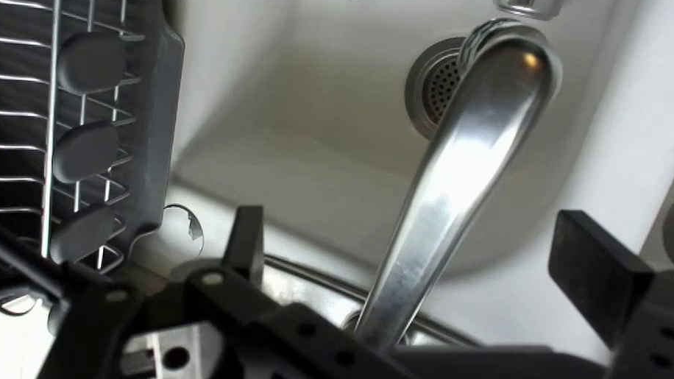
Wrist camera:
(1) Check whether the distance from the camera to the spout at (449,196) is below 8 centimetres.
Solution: no
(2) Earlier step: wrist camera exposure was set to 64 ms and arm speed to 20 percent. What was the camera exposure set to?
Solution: The camera exposure was set to 64 ms.
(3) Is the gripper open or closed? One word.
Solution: Open
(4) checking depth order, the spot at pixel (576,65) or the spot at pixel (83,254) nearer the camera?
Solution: spot at pixel (83,254)
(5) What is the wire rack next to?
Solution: The wire rack is next to the sink.
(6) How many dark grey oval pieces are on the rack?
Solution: There are three dark grey oval pieces on the rack.
